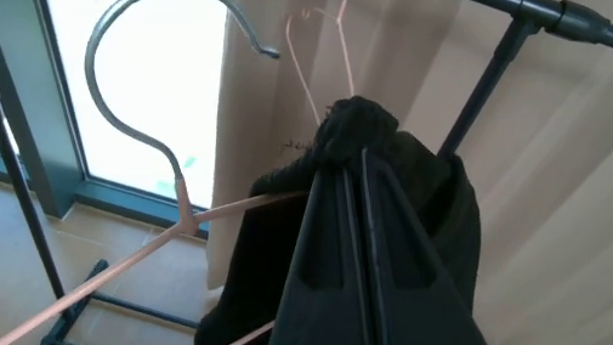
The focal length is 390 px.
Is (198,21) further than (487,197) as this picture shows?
Yes

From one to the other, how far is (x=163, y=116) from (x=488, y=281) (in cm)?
117.0

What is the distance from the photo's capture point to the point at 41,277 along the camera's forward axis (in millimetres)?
1228

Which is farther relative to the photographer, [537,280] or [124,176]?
[124,176]

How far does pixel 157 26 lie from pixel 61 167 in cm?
66.6

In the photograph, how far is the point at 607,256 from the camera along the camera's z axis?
0.974 m

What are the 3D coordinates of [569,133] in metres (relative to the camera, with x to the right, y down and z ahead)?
(0.523, -0.078, 0.744)

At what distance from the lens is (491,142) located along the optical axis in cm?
80.1

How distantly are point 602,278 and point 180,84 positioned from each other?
1.376m

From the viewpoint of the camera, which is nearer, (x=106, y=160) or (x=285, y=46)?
(x=285, y=46)

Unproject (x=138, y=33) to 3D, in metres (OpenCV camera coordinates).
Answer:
(-0.487, -0.405, 1.163)

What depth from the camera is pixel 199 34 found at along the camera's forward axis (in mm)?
1122

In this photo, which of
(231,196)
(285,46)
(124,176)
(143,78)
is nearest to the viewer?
(285,46)

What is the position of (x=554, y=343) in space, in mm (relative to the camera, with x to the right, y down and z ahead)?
(864, 595, 1287)

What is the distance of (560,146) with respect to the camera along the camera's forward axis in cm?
76.8

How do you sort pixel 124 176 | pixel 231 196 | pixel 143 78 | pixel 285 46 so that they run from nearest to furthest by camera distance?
pixel 285 46
pixel 231 196
pixel 143 78
pixel 124 176

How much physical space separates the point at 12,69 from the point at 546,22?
51.72 inches

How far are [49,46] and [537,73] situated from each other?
4.431 ft

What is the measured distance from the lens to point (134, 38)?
1179mm

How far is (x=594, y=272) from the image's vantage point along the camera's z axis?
1.026 m

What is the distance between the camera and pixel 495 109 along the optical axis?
0.759 m

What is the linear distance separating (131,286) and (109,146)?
535 mm

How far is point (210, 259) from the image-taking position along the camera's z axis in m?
1.202
